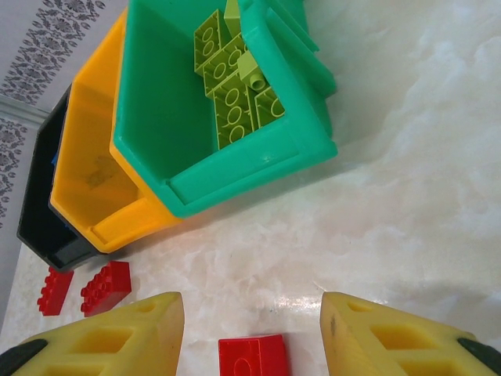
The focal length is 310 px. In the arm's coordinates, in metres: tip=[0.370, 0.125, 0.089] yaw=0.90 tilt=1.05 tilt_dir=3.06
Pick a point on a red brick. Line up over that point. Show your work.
Red brick: pixel (252, 356)
Spot straight below the gripper: (365, 306)
Gap right in the picture: about -0.053 m
Gap up in the picture: about -0.024 m
Picture right, in the arm's axes = (cos(yaw), sin(yaw)) = (cos(0.90), sin(0.90)) = (0.622, 0.783)
Picture up, in the arm's axes = (-sin(yaw), cos(yaw)) = (-0.783, 0.622)
Move = gap right * picture right + gap up * picture up = -0.053 * (0.622, 0.783) + (-0.024) * (-0.783, 0.622) = (-0.014, -0.056) m
Goal = tip + move = (0.370, 0.125) + (-0.014, -0.056) = (0.356, 0.069) m
Length of the move = sqrt((-0.014)^2 + (-0.056)^2) = 0.058 m
Already lined up (within 0.02 m)? 0.058 >= 0.02, so no
